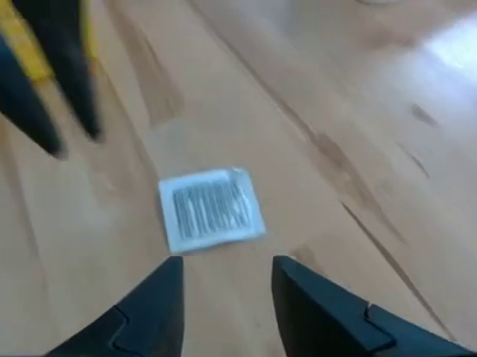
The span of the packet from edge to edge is 2 inches.
